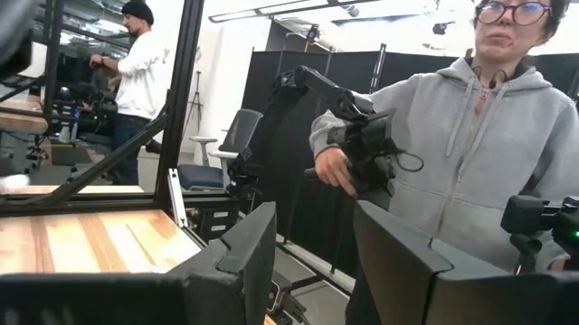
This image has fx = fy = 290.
> How far from the surface at column 337, row 19 is the surface at column 153, row 227?
It comes to 3.841m.
> Determine whether the surface at column 155, row 192 or the surface at column 337, row 19 is closer to the camera.
The surface at column 155, row 192, I think.
> What distance is the surface at column 278, row 161 from the camera at?
Looks like 2.662m.
> What's the camera depth reading for the surface at column 405, row 167?
Maybe 0.659m.
> quick q: the surface at column 153, row 227 under 0.2m from the cam? Yes or no?
No
